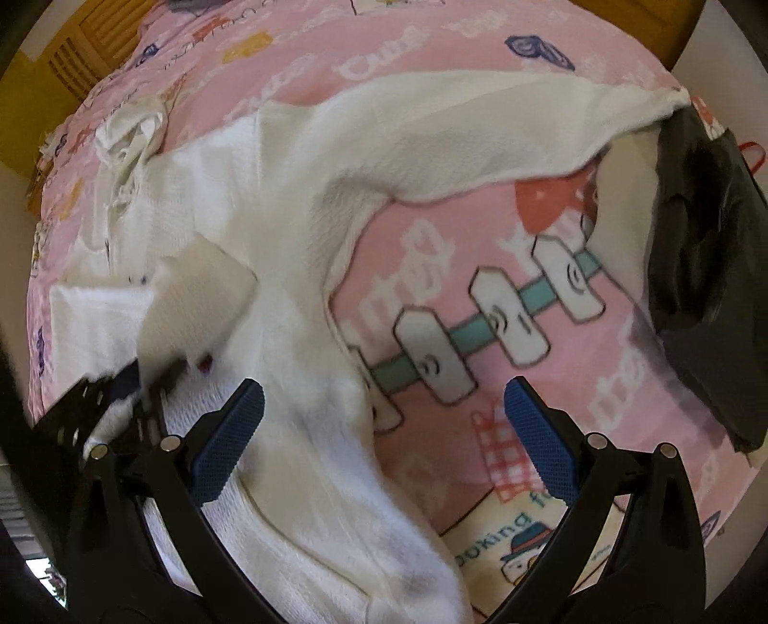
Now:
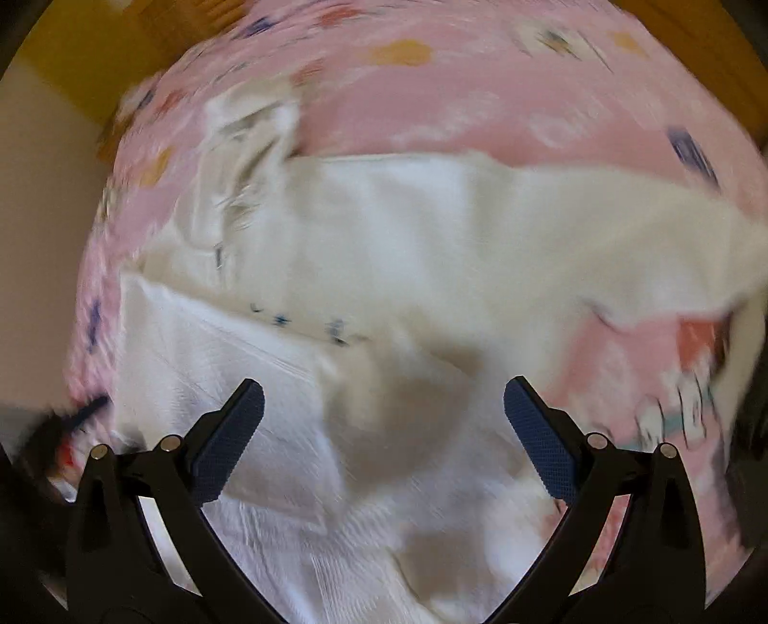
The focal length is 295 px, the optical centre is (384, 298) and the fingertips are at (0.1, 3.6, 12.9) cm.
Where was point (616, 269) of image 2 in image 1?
[407, 152]
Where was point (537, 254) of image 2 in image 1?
[319, 164]
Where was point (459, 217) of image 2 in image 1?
[254, 158]
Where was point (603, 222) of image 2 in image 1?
[394, 119]
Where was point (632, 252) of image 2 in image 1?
[429, 134]
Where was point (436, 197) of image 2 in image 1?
[240, 148]
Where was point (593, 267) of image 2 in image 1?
[378, 157]
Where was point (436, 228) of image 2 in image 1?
[237, 172]
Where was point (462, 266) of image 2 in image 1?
[254, 194]
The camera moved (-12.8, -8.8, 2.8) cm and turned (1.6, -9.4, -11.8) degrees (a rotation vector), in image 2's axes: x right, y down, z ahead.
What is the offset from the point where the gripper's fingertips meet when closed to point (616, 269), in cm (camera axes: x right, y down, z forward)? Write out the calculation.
Match in image 1: (407, 152)
Lens distortion: too large to triangulate
Depth by eye: about 21.0 cm
Right of the camera: about 21.4 cm
Down from the camera: about -2.6 cm
From the fingertips = (right, down, depth) - fingertips = (21.4, -2.6, 21.0) - (0.1, 3.6, 12.9) = (21.3, -6.2, 8.1) cm
Between the fingers? no
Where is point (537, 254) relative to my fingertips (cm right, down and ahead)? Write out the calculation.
Match in image 1: (319, 164)
Lens distortion: too large to triangulate
Depth by eye: about 23.6 cm
Right of the camera: about 13.6 cm
Down from the camera: about -3.9 cm
From the fingertips = (right, down, depth) - fingertips = (13.6, -3.9, 23.6) - (0.1, 3.6, 12.9) = (13.5, -7.5, 10.7) cm
Between the fingers? no
